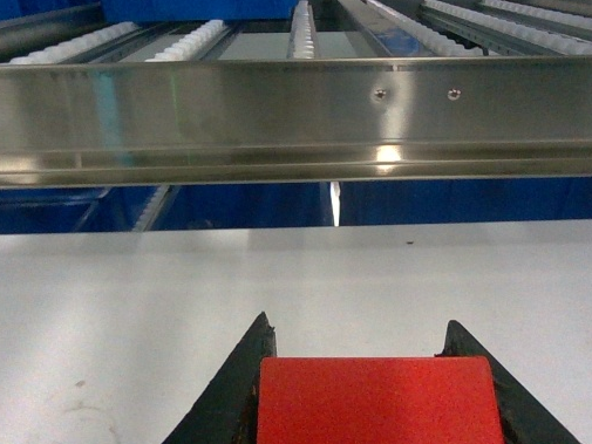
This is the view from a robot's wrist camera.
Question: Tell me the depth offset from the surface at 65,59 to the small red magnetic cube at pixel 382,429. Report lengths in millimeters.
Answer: -482mm

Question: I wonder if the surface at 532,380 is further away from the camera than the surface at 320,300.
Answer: no

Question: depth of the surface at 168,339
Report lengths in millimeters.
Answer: 376mm

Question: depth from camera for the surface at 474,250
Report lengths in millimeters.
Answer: 445mm

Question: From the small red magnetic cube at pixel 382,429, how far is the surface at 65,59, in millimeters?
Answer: 596mm

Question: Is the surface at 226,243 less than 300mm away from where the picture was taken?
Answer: no

